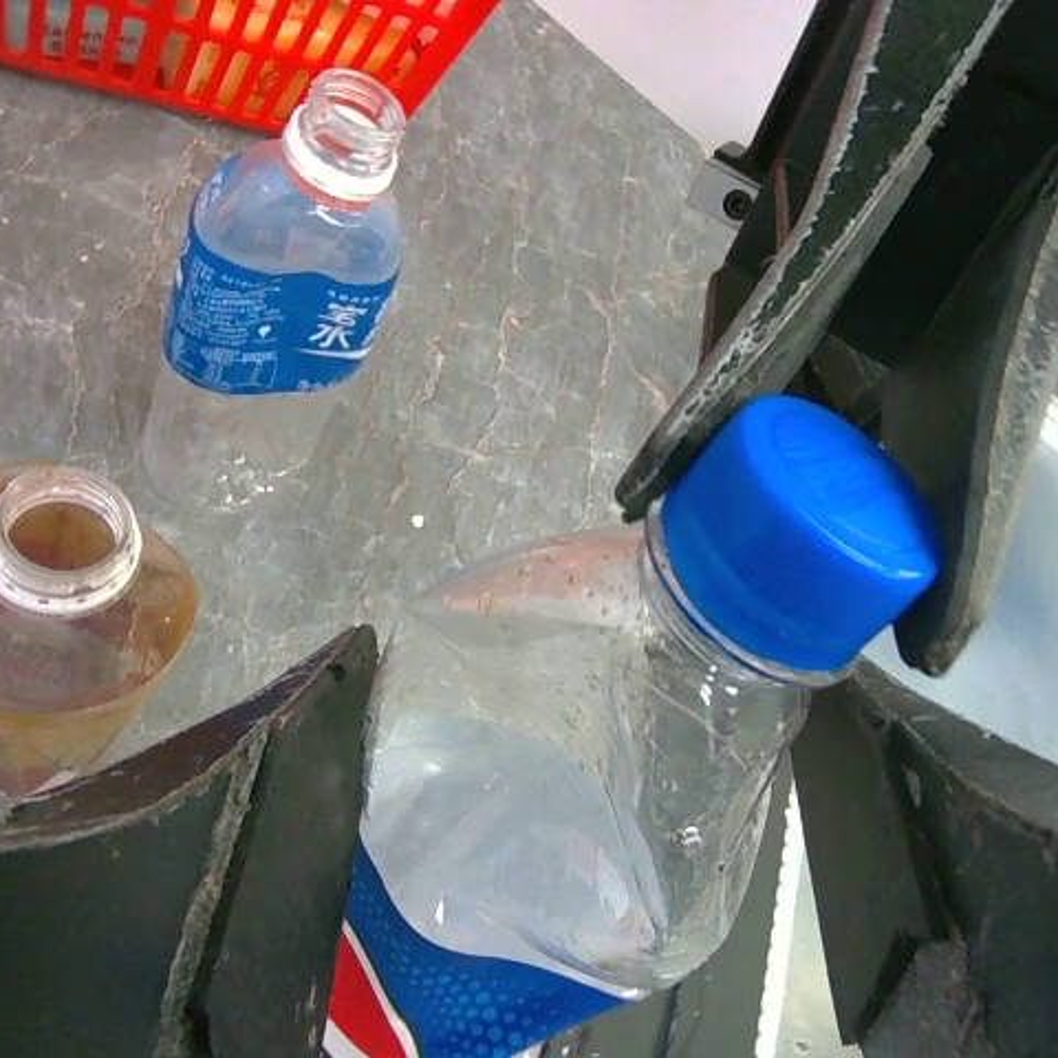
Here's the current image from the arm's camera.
Would the blue cap go between two walls 1cm apart?
a. No
b. Yes
=> a
what depth is the blue cap at
a. 8.9cm
b. 1.9cm
c. 4.1cm
=> a
